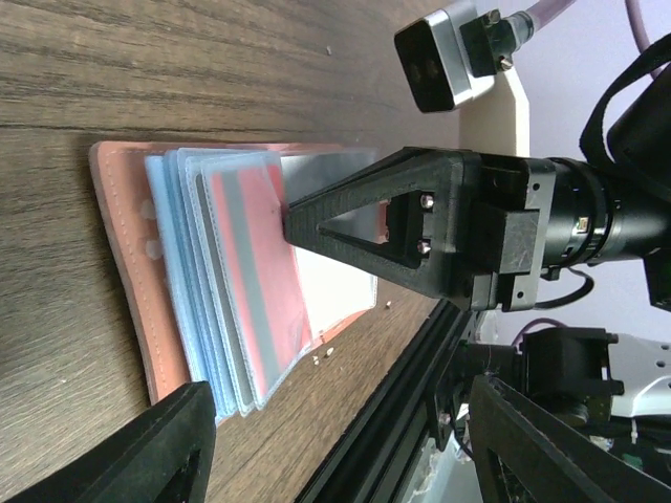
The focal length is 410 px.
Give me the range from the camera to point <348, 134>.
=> 27 centimeters.
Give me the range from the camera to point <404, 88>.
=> 37 centimeters.
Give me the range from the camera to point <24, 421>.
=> 10 centimeters.
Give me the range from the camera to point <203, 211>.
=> 14 centimeters.
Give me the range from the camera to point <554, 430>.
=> 7 centimeters.
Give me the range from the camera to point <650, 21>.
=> 54 centimeters.
